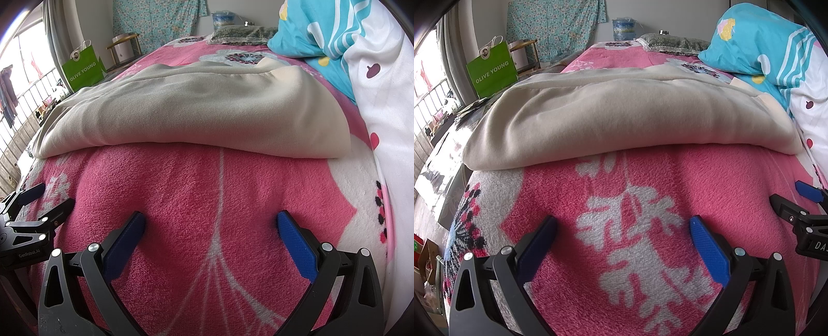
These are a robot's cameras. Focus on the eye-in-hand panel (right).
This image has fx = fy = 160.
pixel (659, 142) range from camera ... 12.6 centimeters
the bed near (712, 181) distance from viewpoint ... 11.8 centimeters
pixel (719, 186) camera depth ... 11.5 centimeters
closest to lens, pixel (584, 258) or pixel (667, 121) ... pixel (584, 258)
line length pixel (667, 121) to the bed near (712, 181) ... 6.1 centimeters
